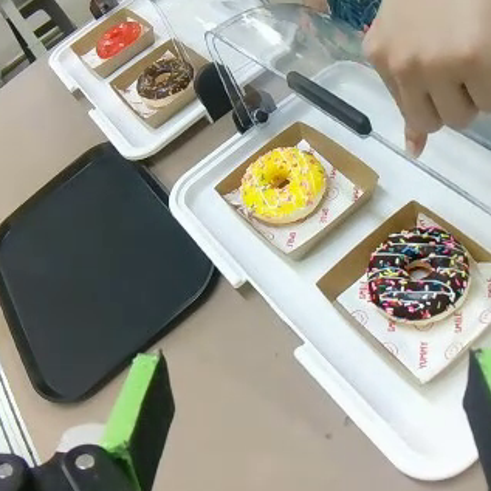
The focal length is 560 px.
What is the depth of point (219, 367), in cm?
53.9
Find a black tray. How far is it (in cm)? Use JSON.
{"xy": [95, 265], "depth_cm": 66.2}
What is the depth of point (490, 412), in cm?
11.3
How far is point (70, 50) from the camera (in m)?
0.989
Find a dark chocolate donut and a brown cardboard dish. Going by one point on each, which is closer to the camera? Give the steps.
Dark chocolate donut: pixel (405, 296), depth ≈ 46.4 cm
Brown cardboard dish: pixel (343, 160), depth ≈ 57.7 cm
Compare the depths: 46.4 < 57.7
Closer: dark chocolate donut
